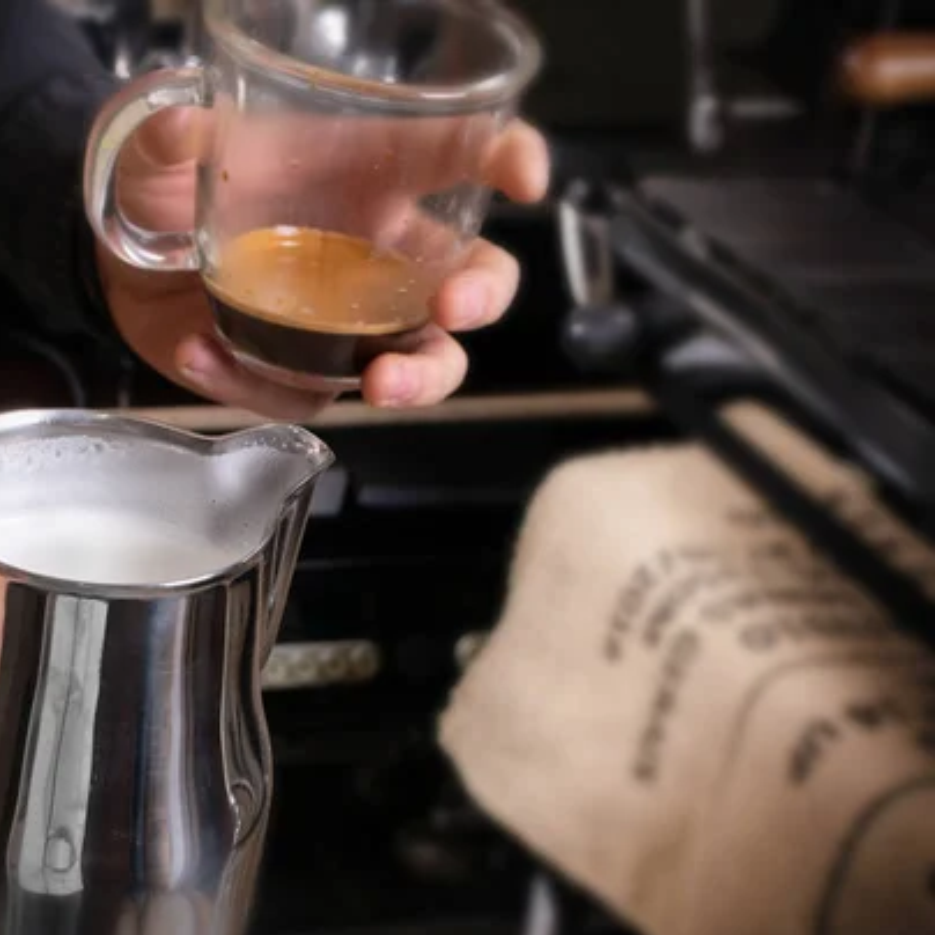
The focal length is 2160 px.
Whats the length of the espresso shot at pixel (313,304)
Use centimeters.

4.7 centimeters.

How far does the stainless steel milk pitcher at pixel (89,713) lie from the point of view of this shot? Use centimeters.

39.3 centimeters.

